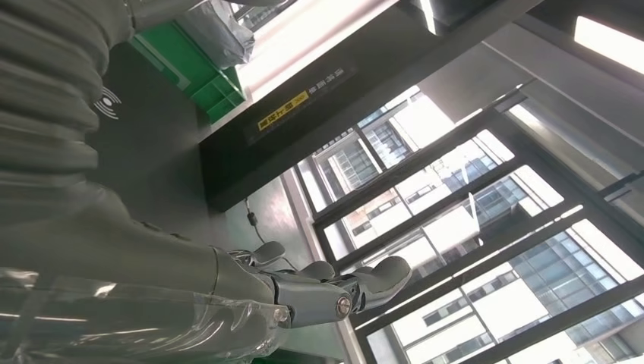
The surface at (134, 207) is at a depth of 0.35 meters.
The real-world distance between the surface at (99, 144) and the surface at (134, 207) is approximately 0.08 meters.
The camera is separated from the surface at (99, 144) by 0.36 meters.
